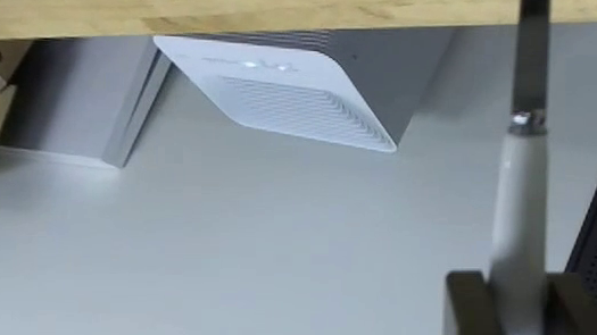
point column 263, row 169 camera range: 1.45 m.
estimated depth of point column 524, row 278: 0.15 m.
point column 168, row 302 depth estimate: 1.43 m.
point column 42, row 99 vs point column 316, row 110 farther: Point column 42, row 99.
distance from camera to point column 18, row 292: 1.72 m.
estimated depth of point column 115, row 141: 1.72 m.
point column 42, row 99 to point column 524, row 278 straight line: 1.89 m.
